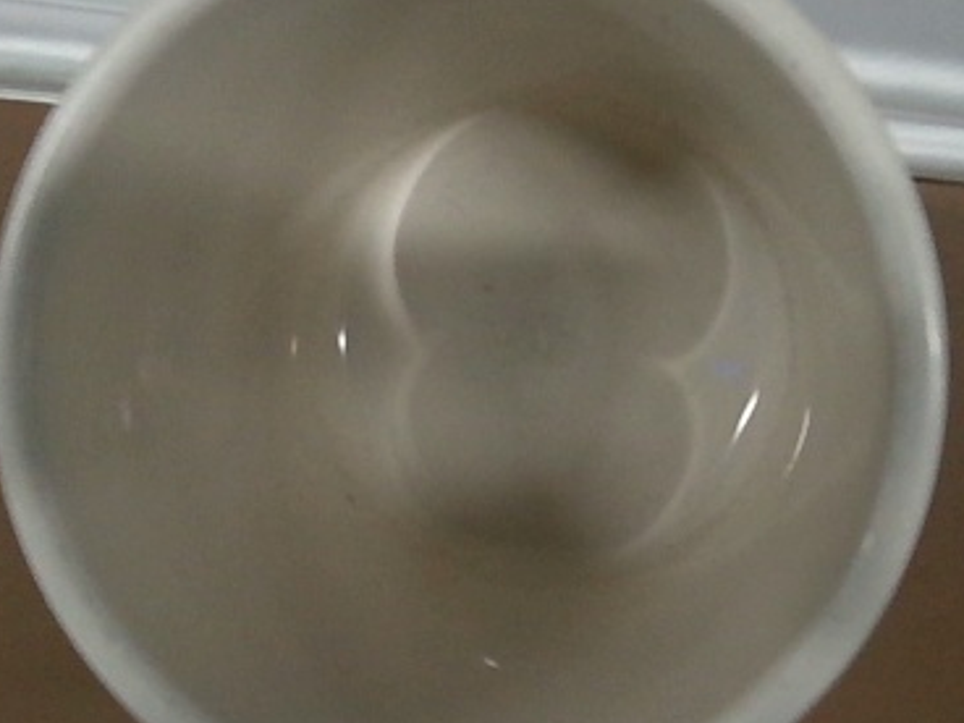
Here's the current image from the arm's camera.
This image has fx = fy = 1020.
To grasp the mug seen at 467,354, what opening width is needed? around 0.096 m
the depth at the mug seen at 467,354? around 0.184 m
